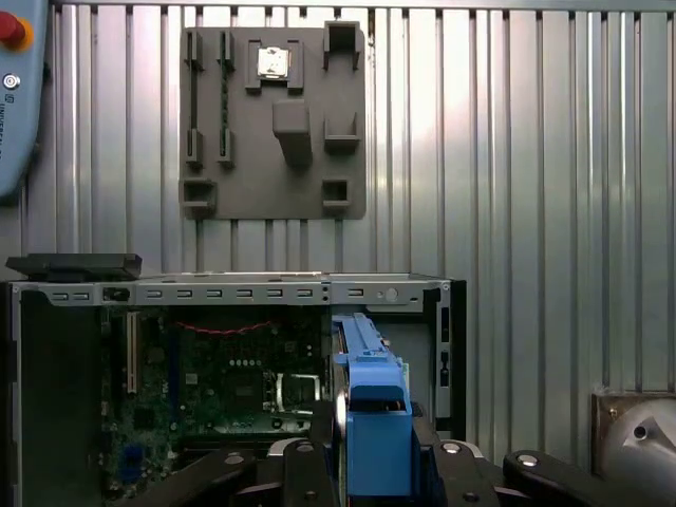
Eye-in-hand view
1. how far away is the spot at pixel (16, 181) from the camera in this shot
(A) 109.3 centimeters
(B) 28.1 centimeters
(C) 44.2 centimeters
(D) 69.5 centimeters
C
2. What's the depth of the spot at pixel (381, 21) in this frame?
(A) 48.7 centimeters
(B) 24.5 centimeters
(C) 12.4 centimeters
A
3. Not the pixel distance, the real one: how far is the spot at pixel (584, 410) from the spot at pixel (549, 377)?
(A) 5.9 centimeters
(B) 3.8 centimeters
A
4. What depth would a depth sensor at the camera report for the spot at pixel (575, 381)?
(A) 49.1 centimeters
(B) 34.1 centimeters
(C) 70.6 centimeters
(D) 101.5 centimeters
A
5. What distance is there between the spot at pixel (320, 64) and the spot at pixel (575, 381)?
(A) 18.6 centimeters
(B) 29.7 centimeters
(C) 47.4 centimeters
C
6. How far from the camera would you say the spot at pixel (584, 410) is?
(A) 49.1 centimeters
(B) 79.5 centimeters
A
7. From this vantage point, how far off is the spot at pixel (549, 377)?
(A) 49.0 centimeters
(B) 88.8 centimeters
A
